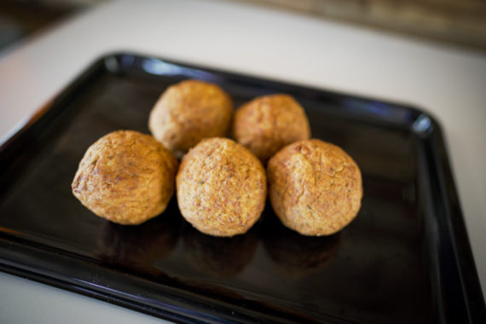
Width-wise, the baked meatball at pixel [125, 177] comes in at 5.9 centimetres.
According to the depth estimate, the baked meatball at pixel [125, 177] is 29.0 centimetres from the camera.
